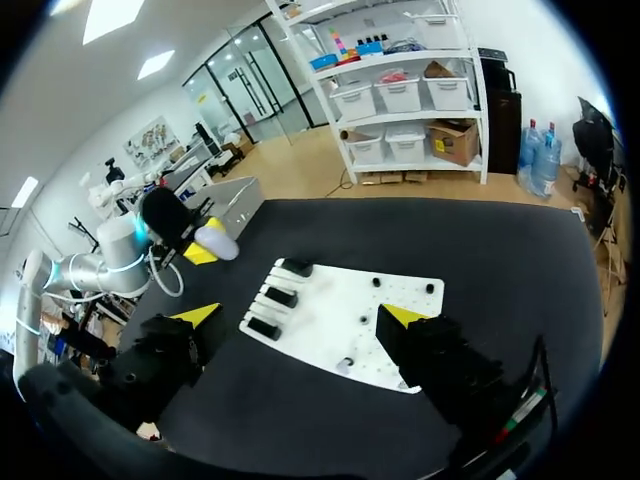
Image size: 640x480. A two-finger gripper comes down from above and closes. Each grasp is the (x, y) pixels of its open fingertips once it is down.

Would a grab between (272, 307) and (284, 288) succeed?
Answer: Yes

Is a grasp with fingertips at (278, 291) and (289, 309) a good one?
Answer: No

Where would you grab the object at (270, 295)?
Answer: [[278, 311], [289, 289]]

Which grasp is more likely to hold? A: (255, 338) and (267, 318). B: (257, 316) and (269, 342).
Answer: A

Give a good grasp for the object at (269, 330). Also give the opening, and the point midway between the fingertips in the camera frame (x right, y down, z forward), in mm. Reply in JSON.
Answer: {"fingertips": [[261, 342], [274, 320]], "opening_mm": 42, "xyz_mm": [-62, 152, 300]}

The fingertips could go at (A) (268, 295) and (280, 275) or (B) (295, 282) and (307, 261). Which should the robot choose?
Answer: B

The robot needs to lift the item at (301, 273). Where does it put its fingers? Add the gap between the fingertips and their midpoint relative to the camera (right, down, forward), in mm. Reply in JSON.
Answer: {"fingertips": [[293, 285], [304, 257]], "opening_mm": 59, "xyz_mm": [-15, 65, 362]}

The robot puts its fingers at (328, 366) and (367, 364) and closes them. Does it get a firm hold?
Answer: Yes

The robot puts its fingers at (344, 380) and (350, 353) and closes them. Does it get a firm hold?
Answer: Yes

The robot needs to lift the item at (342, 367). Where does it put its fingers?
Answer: [[334, 365], [361, 366]]

